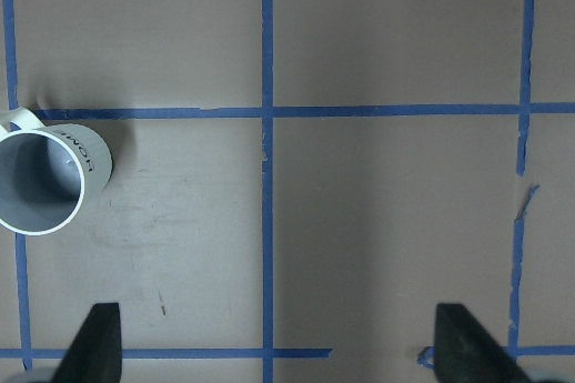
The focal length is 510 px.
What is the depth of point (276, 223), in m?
0.49
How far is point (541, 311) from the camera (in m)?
0.50
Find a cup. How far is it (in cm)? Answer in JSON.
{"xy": [42, 172], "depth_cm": 49.4}
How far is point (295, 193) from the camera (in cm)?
49.2
